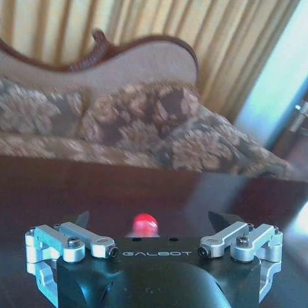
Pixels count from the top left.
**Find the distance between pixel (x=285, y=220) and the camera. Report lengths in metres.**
0.623 m

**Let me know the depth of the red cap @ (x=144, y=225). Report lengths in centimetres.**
35.7 cm

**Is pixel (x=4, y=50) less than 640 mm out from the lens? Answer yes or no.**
no

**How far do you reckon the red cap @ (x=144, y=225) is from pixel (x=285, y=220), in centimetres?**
42.5 cm

